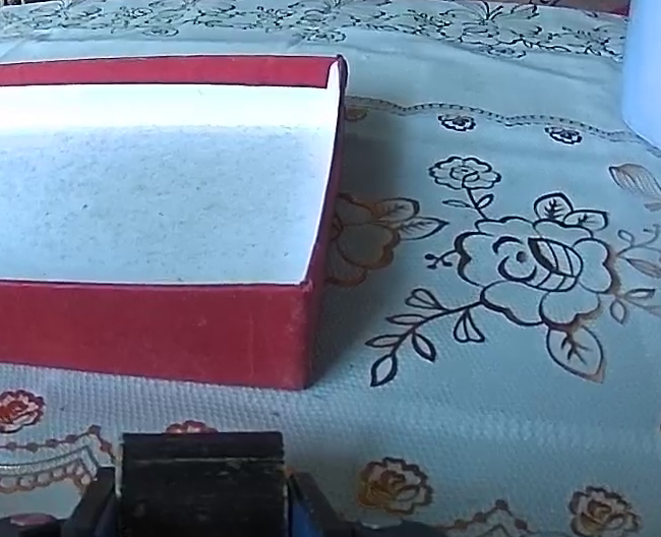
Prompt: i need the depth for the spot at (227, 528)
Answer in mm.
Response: 124

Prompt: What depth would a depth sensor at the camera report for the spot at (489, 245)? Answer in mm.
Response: 271

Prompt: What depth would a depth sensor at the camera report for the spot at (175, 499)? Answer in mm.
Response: 124

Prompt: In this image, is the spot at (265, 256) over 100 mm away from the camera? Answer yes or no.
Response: yes

